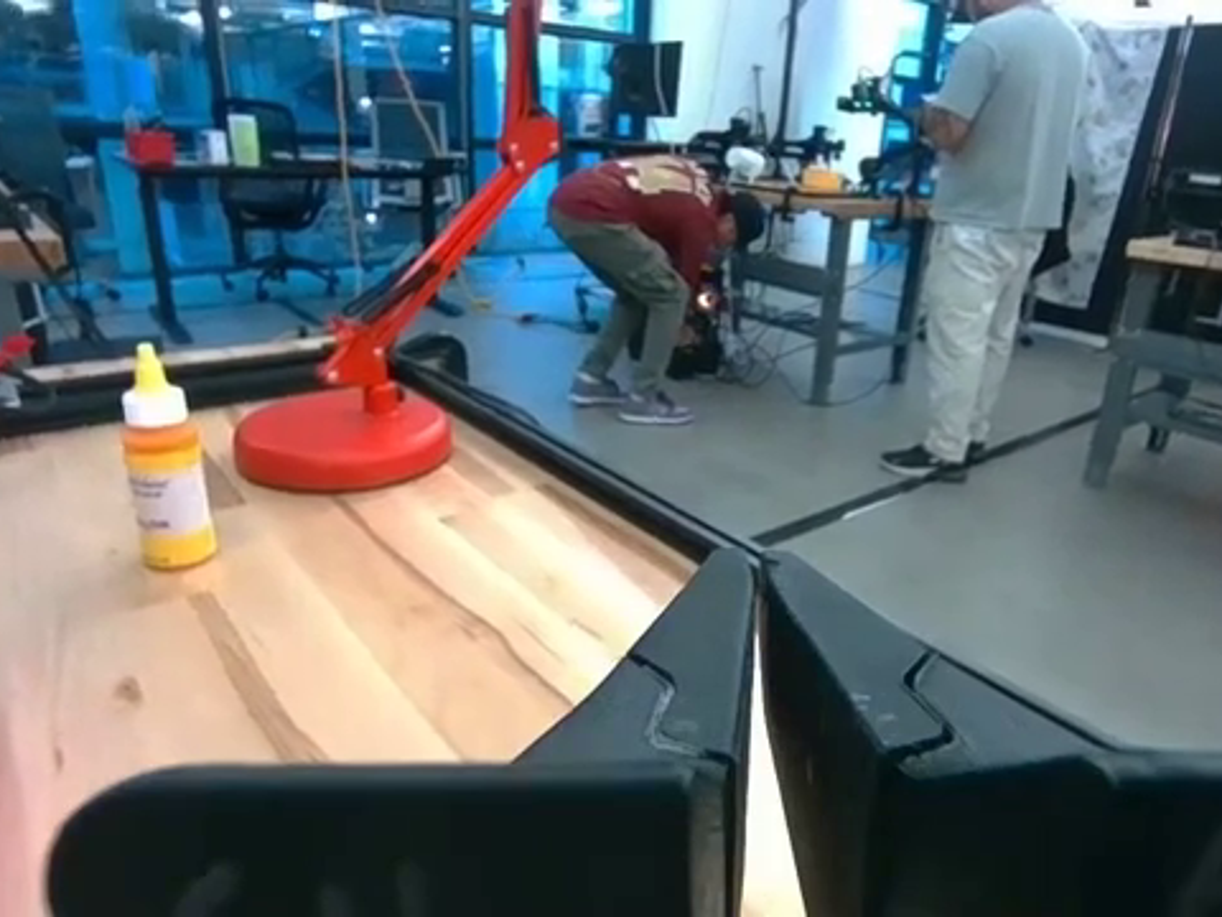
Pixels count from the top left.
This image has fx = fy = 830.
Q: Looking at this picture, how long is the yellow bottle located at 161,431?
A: close to 0.120 meters
